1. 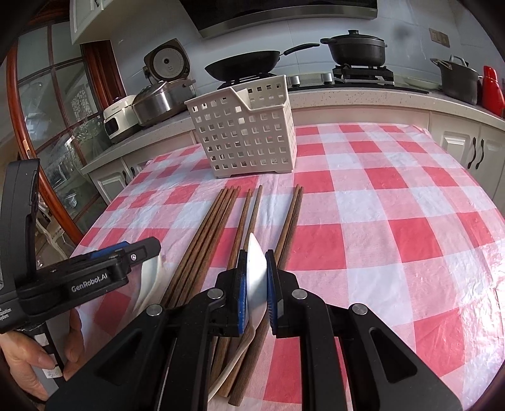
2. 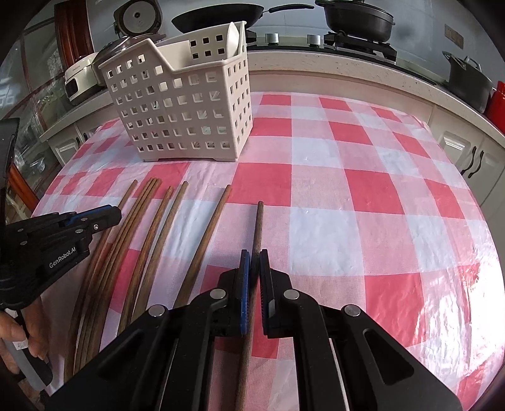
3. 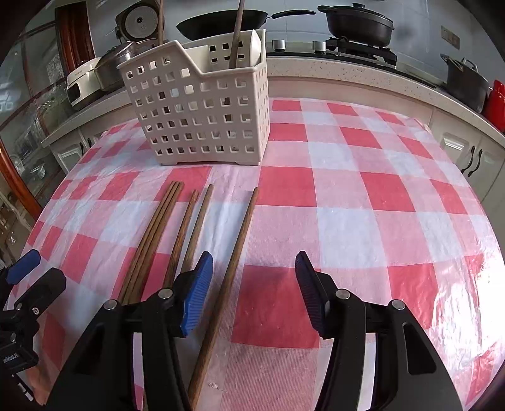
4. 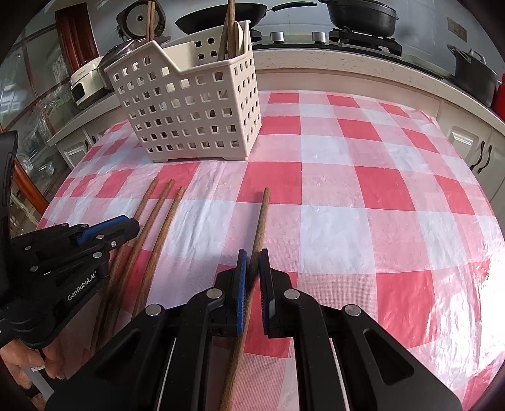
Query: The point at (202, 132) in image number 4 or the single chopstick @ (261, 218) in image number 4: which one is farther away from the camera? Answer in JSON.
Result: {"answer": "point at (202, 132) in image number 4"}
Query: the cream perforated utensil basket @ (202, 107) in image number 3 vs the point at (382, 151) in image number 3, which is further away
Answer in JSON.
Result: {"answer": "point at (382, 151) in image number 3"}
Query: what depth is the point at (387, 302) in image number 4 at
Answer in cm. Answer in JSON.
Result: {"answer_cm": 9.6}
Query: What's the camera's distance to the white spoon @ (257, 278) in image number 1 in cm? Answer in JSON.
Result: {"answer_cm": 10.2}
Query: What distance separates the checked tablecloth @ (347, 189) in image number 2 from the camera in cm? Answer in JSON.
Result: {"answer_cm": 16.8}
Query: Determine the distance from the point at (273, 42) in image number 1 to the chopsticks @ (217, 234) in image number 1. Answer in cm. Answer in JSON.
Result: {"answer_cm": 102.9}
